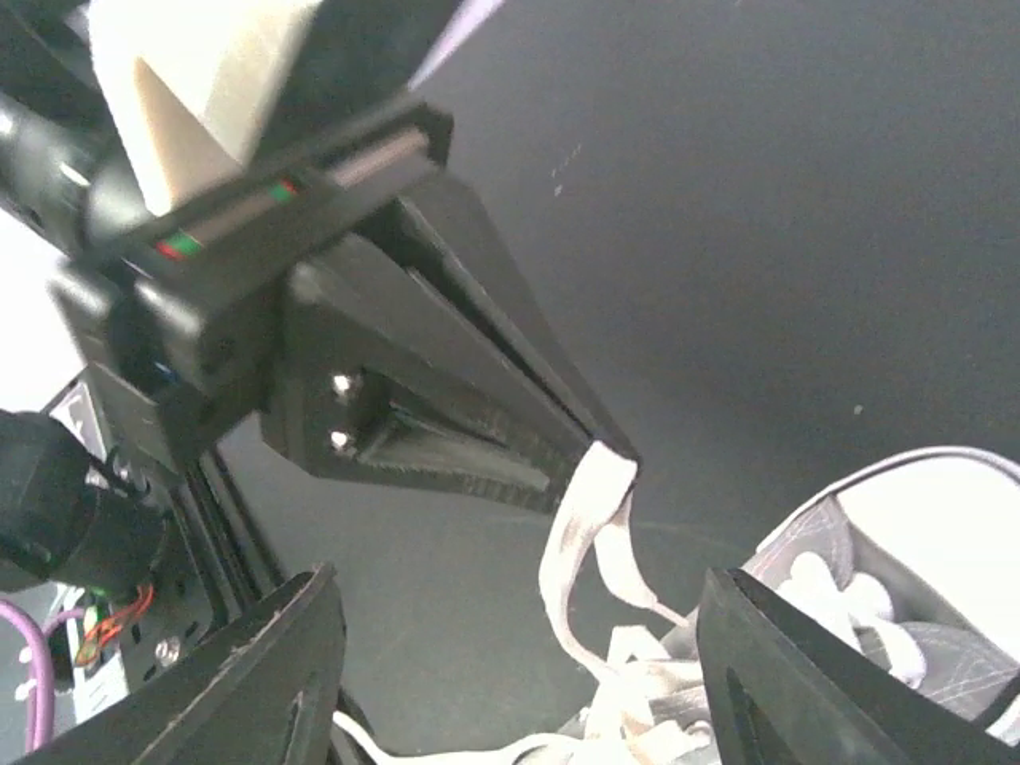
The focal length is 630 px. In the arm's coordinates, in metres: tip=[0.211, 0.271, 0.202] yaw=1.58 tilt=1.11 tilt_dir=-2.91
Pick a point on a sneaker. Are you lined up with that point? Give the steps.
Sneaker: at (883, 558)
Where the gripper would land, going straight down: (697, 713)
Error right in the image ≈ 0.066 m
Error up in the image ≈ 0.044 m
Image right, in the arm's axes = (cos(yaw), sin(yaw)) = (cos(1.58), sin(1.58)) = (-0.009, 1.000)
Image up, in the arm's axes = (-sin(yaw), cos(yaw)) = (-1.000, -0.009)
Move = error right × image right + error up × image up = 0.066 × (-0.009, 1.000) + 0.044 × (-1.000, -0.009) = (-0.045, 0.066) m
New position = tip + move = (0.211, 0.271) + (-0.045, 0.066) = (0.166, 0.337) m
Length of the move = √((-0.045)² + 0.066²) = 0.080 m
Lined up (within 0.02 m)? 0.080 ≥ 0.02, so no
